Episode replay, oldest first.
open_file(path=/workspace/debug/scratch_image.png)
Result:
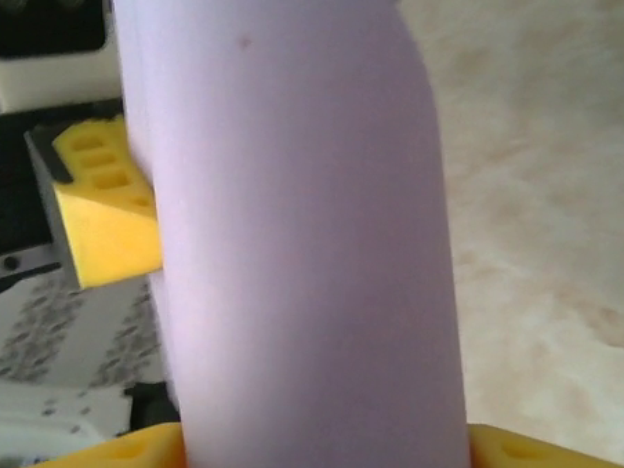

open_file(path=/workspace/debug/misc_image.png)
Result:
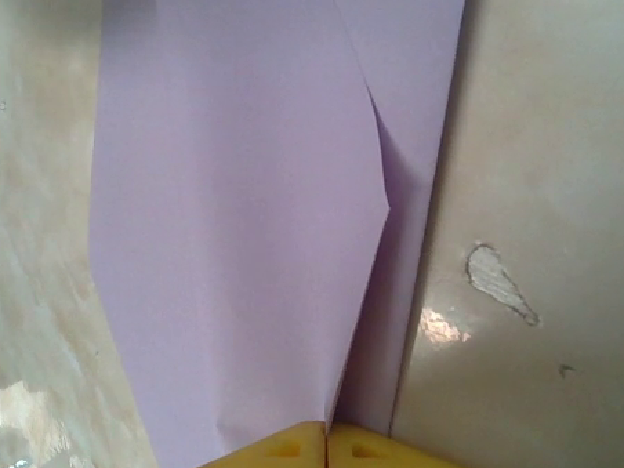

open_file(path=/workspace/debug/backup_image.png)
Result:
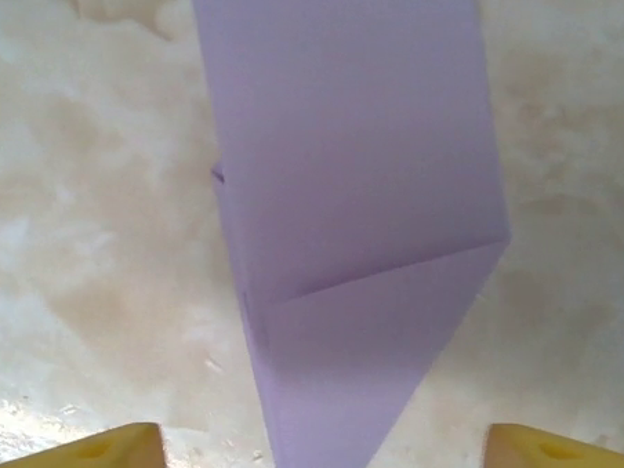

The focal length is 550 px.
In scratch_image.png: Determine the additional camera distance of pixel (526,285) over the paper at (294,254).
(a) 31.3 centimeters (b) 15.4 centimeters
a
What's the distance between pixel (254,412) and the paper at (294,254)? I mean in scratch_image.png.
2.2 centimeters
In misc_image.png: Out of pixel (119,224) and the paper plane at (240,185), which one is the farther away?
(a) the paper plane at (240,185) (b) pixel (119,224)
b
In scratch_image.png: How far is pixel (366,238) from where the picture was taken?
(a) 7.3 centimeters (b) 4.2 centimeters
a
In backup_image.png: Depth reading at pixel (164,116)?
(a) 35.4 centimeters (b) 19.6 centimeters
b
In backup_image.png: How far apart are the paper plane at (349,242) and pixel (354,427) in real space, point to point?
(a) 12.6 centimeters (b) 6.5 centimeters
b
